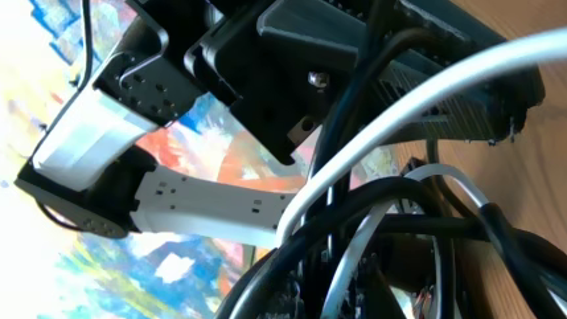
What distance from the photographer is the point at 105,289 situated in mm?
1426

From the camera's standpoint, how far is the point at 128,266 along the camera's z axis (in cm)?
136.8

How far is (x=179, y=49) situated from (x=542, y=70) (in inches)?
15.89

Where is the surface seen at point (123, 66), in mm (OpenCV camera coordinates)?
(-100, -58, 273)

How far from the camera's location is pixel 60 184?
1.339 feet

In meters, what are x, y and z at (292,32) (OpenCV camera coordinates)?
(0.003, -0.040, 0.133)

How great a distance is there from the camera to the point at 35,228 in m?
1.281

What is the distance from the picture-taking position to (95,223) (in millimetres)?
434

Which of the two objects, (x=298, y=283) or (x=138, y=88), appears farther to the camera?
(x=138, y=88)

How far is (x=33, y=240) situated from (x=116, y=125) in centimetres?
120.2

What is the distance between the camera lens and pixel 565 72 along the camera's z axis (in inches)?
16.38

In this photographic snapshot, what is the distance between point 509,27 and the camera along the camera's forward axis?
0.546 metres

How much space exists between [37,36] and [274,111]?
41.35 inches

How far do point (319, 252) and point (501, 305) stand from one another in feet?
1.244

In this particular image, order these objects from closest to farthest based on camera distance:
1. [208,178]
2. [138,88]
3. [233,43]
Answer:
[233,43], [138,88], [208,178]

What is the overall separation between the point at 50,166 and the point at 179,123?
72.2cm

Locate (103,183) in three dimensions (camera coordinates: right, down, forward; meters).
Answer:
(-0.178, 0.023, 0.438)

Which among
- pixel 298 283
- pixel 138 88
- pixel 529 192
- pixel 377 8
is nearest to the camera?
pixel 298 283

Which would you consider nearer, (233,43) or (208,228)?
(233,43)

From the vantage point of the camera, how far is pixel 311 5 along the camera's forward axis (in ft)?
0.453

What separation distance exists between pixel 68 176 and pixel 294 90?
0.303 m

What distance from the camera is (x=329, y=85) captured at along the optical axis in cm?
14.7

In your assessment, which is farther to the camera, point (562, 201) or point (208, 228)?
point (208, 228)
